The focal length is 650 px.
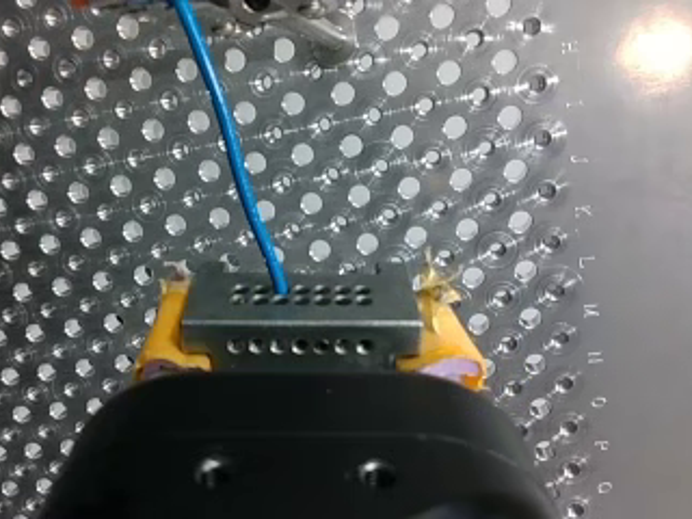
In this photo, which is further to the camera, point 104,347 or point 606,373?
point 104,347

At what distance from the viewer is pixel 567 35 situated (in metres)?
0.24

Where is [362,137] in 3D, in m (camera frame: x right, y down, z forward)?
(0.006, -0.049, 0.259)

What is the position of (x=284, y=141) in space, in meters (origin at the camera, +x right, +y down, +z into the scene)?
(-0.025, -0.048, 0.262)

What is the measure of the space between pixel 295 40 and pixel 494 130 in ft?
0.28

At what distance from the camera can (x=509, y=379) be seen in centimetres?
27.8

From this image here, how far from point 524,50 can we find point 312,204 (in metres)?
0.10

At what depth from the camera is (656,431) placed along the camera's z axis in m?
0.28

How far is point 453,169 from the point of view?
258mm

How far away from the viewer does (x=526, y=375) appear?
27.7cm

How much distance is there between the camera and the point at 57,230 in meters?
0.28

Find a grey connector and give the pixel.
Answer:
(301,310)

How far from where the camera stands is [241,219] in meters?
0.27

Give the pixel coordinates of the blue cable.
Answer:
(234, 139)

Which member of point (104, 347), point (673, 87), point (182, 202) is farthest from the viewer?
point (104, 347)

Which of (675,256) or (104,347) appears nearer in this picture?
(675,256)

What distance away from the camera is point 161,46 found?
0.26m

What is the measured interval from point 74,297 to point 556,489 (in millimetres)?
231

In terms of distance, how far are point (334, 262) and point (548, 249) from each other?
8.5 centimetres
